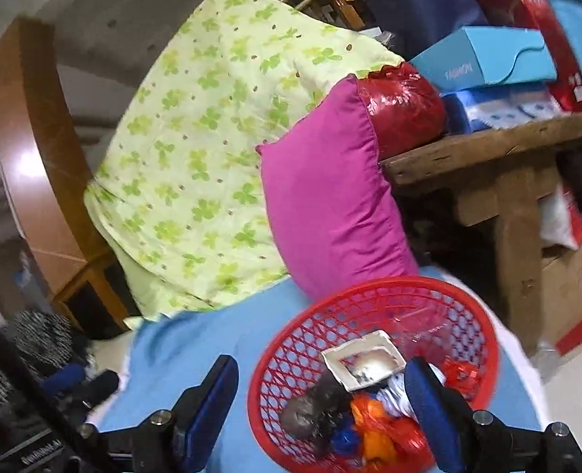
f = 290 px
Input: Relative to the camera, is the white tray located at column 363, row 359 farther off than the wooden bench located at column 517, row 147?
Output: no
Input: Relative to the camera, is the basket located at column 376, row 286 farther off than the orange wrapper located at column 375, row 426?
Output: yes
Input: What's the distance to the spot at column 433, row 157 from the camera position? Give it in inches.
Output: 14.6 in
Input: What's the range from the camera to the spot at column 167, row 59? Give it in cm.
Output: 110.8 cm
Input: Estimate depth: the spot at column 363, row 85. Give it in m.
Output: 0.433 m
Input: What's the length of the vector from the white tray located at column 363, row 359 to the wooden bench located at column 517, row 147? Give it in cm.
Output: 42.1 cm
